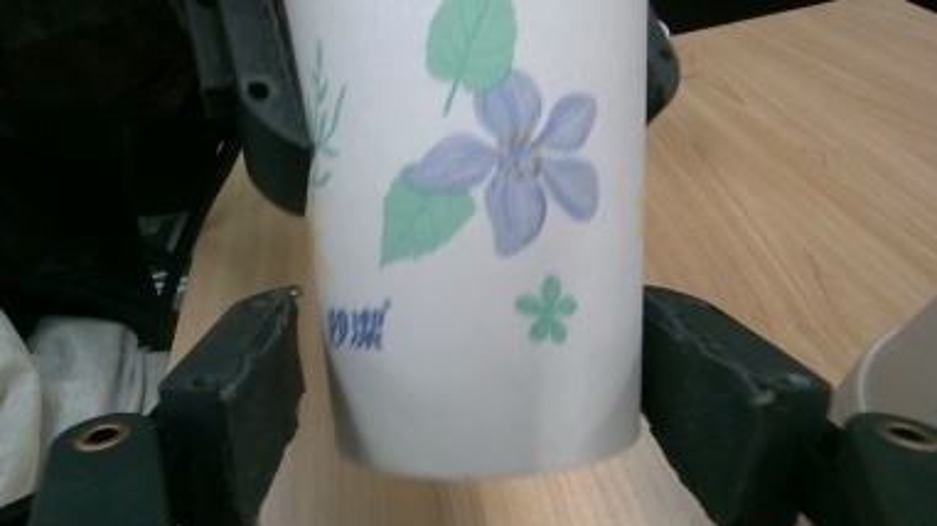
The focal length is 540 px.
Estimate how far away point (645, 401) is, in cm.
8.8
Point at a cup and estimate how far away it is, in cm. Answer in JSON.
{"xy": [475, 94], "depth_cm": 6.7}
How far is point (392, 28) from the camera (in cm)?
6.7
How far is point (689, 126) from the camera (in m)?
0.375
